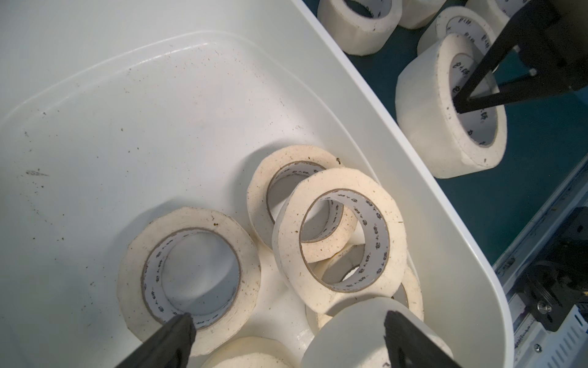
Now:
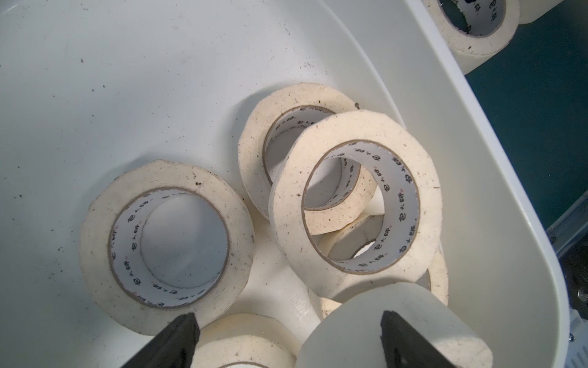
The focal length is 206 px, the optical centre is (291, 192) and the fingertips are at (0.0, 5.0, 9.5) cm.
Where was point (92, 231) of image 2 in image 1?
[129, 266]
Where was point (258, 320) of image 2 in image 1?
[263, 342]
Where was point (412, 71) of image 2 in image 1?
[375, 138]
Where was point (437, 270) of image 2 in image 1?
[412, 289]
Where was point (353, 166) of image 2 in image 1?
[338, 206]
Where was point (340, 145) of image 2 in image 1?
[326, 193]
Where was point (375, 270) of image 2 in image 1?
[358, 289]
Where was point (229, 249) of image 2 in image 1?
[240, 277]
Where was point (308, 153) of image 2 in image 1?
[302, 200]
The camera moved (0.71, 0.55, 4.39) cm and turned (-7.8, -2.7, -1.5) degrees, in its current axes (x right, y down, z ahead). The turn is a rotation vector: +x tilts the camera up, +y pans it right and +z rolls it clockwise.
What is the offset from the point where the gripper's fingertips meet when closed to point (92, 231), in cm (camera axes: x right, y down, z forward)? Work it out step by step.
Match in image 1: (129, 266)
Lens distortion: small
Without the rotation = (129, 266) rotated by (7.8, 2.7, 1.5) degrees = (148, 230)
Shift in x = 148 - 92 = 56 px
Pixels from centre = 148 - 291 = -143 px
Depth = (focal length * move right - pixels from centre * move ahead) / shift = (206 * 0.71 - (-143) * 4.39) / 56 = (146.26 - (-627.77)) / 56 = 774.03 / 56 = 13.8 cm
Right of the camera = (x - centre x) * depth / focal length = (92 - 291) * 13.8 / 206 = -13.3 cm
Down from the camera = (y - centre y) * depth / focal length = (231 - 192) * 13.8 / 206 = 2.6 cm
Offset = (right, down, depth) - fingertips = (-13.3, 2.6, 13.8) - (0.0, 5.0, 9.5) = (-13.3, -2.4, 4.3) cm
Between the fingers? no
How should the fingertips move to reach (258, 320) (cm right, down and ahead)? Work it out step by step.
Match in image 1: (263, 342)
Lens distortion: small, but non-square pixels can throw off triangulation
Depth: about 17.4 cm
Right of the camera: about -2.8 cm
Down from the camera: about 10.2 cm
Offset = (right, down, depth) - fingertips = (-2.8, 10.2, 17.4) - (0.0, 5.0, 9.5) = (-2.8, 5.2, 7.9) cm
Between the fingers? no
